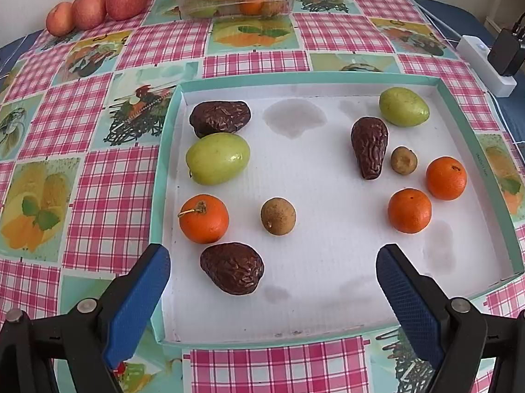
Operator: If this photo were flipped upside down, would the dark wrinkled fruit at (235,266) appear below the green mango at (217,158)?
Robot: no
Operator: Held at the same distance in front of a wrist camera, which would block more of the view, the tray at (317,291) or the green mango?
Robot: the tray
Operator: In top-left-origin pixel coordinates, is the y of the dark wrinkled fruit at (235,266) minus the y of the green mango negative or positive?
Robot: positive
Operator: Would placing the tray at (317,291) require less free space than placing the green mango?
Robot: no
